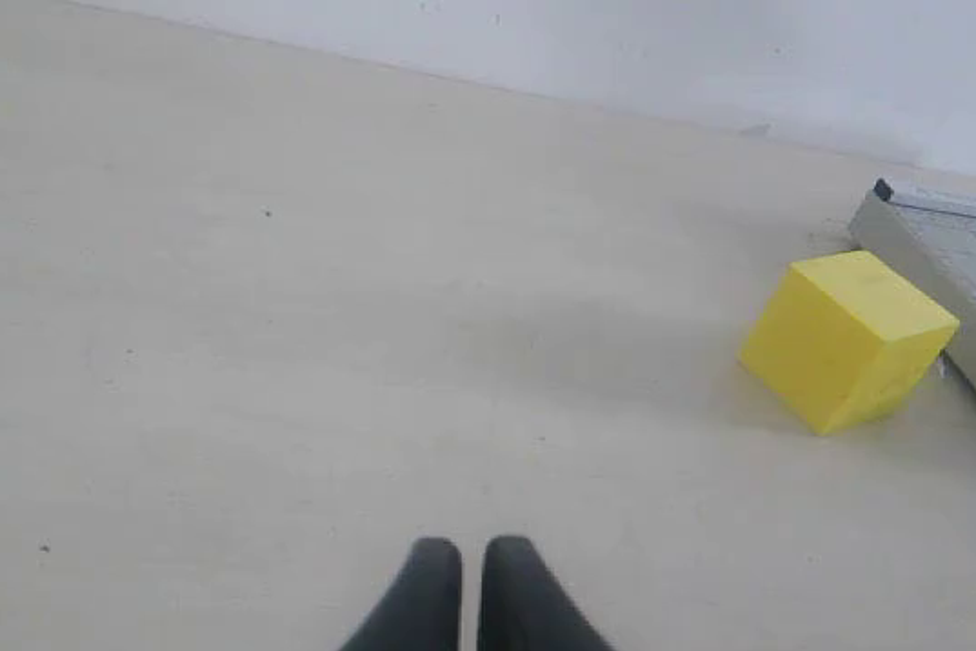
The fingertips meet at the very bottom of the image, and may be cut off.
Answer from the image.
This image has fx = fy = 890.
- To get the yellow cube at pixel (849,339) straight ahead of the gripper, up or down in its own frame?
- Down
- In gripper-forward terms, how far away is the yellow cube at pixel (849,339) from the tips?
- Roughly 28.5 cm
